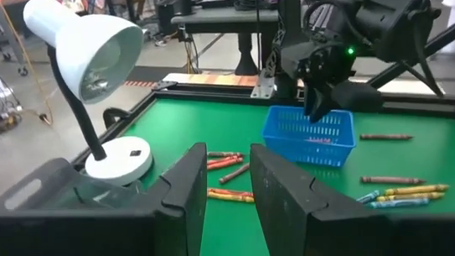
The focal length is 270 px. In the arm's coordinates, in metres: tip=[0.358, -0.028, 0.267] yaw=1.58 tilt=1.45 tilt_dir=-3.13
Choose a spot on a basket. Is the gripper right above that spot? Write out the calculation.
Basket: pixel (288, 139)
Spot straight below the gripper: below the picture
Offset right in the picture ≈ 0.121 m
Offset up in the picture ≈ 0.303 m
Picture right, in the arm's axes = (cos(yaw), sin(yaw)) = (cos(1.58), sin(1.58)) = (-0.009, 1.000)
Picture up, in the arm's axes = (-sin(yaw), cos(yaw)) = (-1.000, -0.009)
Move = offset right × picture right + offset up × picture up = 0.121 × (-0.009, 1.000) + 0.303 × (-1.000, -0.009) = (-0.304, 0.118) m
Target = tip + move = (0.358, -0.028) + (-0.304, 0.118) = (0.054, 0.090) m
Distance to move = √((-0.304)² + 0.118²) = 0.326 m
Lined up (within 0.02 m)? 0.326 ≥ 0.02, so no
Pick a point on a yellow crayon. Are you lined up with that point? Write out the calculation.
Yellow crayon: pixel (422, 189)
Spot straight below the gripper: below the picture
Offset right in the picture ≈ 0.299 m
Offset up in the picture ≈ 0.214 m
Picture right, in the arm's axes = (cos(yaw), sin(yaw)) = (cos(1.58), sin(1.58)) = (-0.009, 1.000)
Picture up, in the arm's axes = (-sin(yaw), cos(yaw)) = (-1.000, -0.009)
Move = offset right × picture right + offset up × picture up = 0.299 × (-0.009, 1.000) + 0.214 × (-1.000, -0.009) = (-0.217, 0.297) m
Target = tip + move = (0.358, -0.028) + (-0.217, 0.297) = (0.141, 0.269) m
Distance to move = √((-0.217)² + 0.297²) = 0.368 m
Lined up (within 0.02 m)? 0.368 ≥ 0.02, so no
